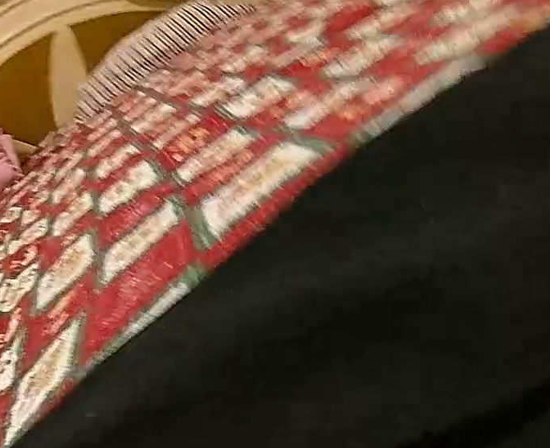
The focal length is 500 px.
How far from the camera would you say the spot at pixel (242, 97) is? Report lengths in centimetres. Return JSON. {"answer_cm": 56.8}
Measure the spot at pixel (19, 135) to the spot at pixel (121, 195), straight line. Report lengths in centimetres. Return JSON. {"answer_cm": 138.9}
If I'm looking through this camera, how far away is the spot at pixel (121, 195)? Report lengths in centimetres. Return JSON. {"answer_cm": 50.7}
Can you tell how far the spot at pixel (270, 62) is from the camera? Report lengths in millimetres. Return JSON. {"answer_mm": 651}
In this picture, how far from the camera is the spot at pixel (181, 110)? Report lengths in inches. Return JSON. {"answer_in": 27.3}
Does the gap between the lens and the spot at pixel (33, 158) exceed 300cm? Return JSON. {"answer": false}
